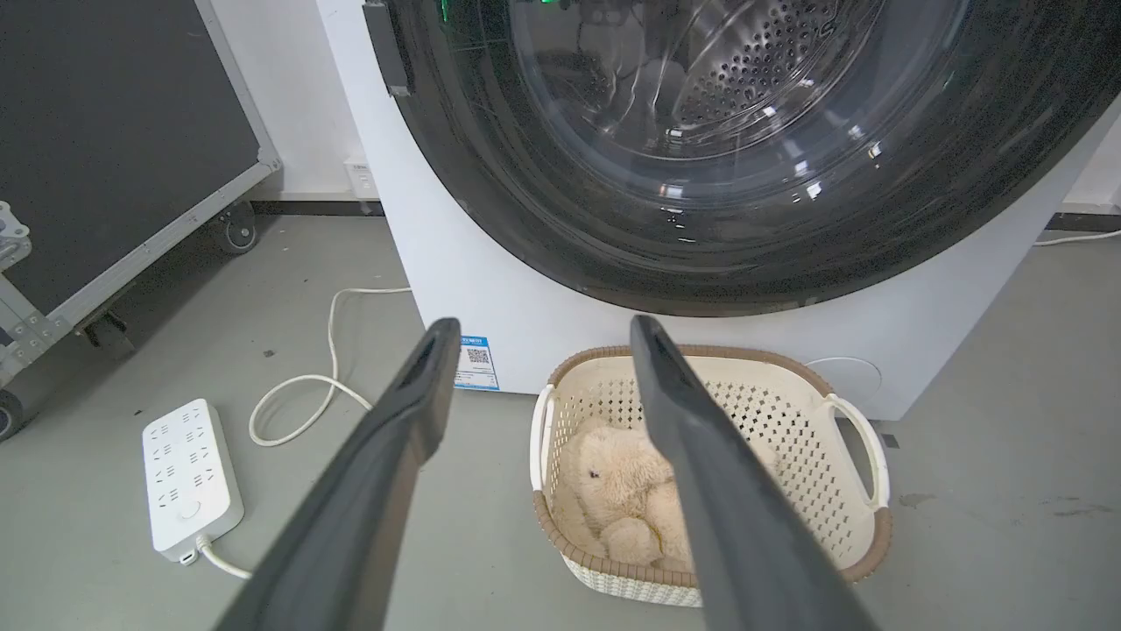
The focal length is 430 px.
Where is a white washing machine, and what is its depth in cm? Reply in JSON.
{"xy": [772, 172], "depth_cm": 37.8}
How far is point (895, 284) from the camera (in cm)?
40.5
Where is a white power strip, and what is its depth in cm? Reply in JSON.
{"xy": [196, 509], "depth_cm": 51.0}
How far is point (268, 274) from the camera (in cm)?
95.8
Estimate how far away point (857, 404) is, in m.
0.52
